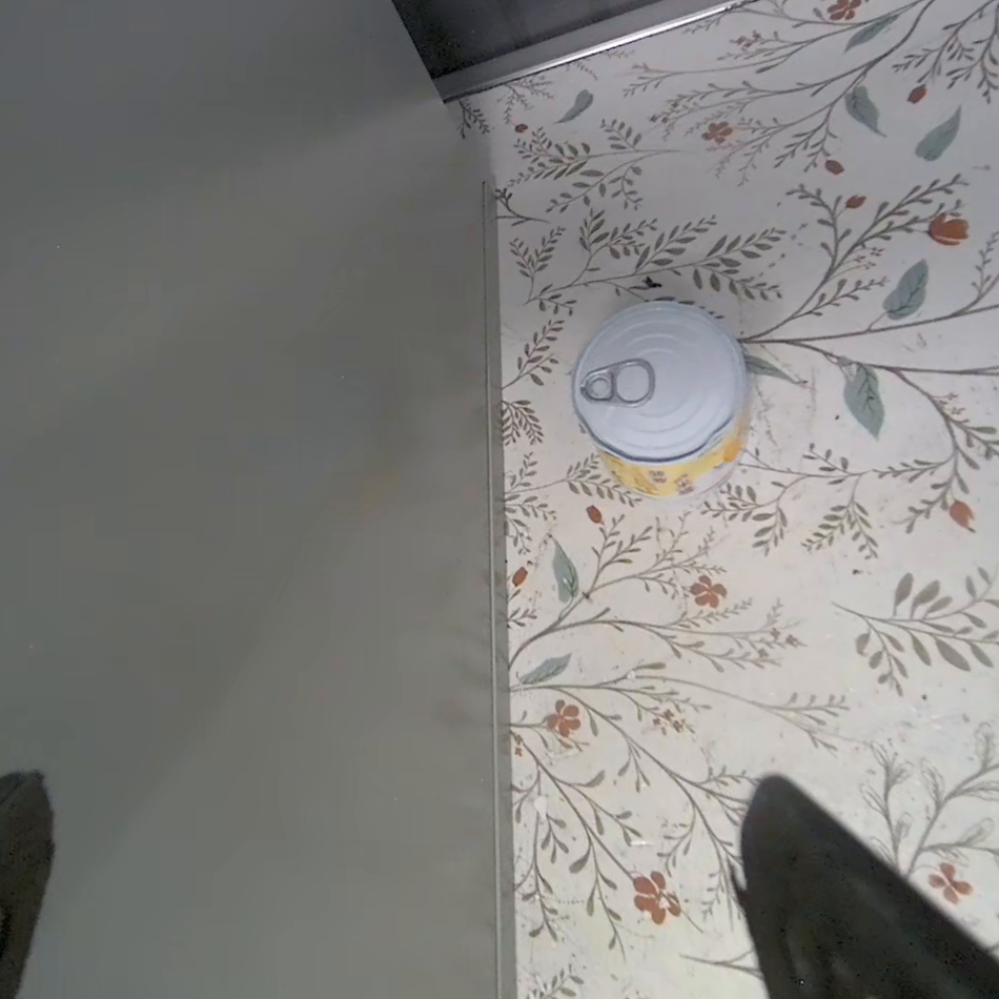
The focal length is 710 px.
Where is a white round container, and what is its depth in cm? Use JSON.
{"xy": [658, 378], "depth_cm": 32.3}
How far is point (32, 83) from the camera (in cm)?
14.0
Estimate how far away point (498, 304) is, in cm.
44.3
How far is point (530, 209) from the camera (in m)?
0.457
